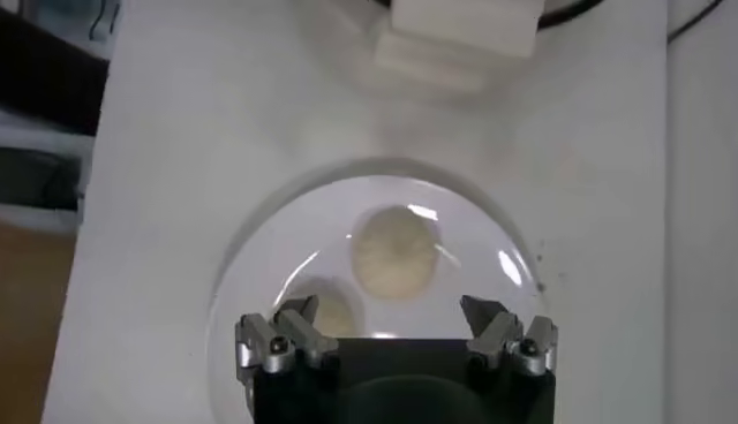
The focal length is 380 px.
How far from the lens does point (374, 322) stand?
33.8 centimetres

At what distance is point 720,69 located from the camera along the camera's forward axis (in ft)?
1.219

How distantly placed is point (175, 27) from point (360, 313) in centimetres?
31.2

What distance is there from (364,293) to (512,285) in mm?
133

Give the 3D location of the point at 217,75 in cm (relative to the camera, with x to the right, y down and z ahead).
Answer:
(-14.3, -12.6, 34.4)

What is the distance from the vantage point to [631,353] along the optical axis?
36.8cm

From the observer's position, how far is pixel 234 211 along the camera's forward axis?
0.334 metres

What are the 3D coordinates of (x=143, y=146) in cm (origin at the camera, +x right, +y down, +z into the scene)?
(-20.3, -5.9, 33.1)

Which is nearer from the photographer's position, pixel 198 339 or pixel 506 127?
pixel 198 339

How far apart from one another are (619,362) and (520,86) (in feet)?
0.948

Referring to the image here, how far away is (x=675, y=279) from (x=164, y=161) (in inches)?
20.02

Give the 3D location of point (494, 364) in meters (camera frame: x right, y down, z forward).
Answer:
(0.047, 0.059, 0.146)

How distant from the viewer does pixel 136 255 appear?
321 millimetres

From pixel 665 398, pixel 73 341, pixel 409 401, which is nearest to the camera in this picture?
pixel 409 401

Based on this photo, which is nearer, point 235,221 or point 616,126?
point 235,221

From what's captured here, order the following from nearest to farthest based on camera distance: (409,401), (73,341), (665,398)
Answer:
(409,401), (73,341), (665,398)

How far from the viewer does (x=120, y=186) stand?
1.067ft

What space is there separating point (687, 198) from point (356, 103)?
354 millimetres

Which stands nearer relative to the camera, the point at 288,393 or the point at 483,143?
the point at 288,393

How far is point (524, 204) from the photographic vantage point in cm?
36.9

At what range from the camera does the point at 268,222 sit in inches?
12.96

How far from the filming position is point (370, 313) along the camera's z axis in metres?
0.338

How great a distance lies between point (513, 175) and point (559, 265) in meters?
0.099
